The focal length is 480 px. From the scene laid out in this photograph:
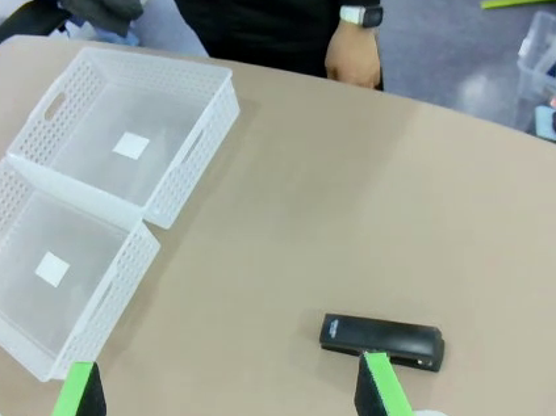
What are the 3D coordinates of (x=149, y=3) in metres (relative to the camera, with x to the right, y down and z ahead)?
(-0.684, -1.145, 2.414)

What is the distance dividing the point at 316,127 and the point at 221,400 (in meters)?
0.34

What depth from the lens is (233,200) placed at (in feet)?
1.88

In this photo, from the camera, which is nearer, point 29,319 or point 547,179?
point 547,179

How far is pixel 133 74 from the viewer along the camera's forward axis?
678 mm

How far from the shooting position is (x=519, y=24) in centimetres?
176.0

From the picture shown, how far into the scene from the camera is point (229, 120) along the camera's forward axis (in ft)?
2.02

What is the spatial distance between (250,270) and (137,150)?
25.7 centimetres

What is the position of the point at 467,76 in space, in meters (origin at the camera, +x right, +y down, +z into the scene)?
(0.735, -0.506, 1.702)

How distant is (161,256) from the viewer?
0.56 meters

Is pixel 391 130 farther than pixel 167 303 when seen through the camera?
Yes

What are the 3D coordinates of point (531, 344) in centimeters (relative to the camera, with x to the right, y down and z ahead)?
(25.6, 13.0, 41.6)

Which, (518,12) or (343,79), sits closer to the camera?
(343,79)

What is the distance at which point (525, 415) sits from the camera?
0.39 m

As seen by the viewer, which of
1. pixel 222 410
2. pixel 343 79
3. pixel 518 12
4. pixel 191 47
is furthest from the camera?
pixel 191 47

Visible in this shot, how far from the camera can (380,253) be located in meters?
0.50

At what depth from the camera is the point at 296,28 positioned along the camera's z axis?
2.322ft

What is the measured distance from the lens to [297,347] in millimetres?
474

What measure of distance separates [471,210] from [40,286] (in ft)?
1.79

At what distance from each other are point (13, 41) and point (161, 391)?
862 mm

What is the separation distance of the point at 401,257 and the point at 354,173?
0.12m

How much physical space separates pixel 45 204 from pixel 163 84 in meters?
0.25

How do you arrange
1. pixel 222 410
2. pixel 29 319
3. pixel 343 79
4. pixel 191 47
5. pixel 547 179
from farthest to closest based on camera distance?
pixel 191 47, pixel 343 79, pixel 29 319, pixel 547 179, pixel 222 410
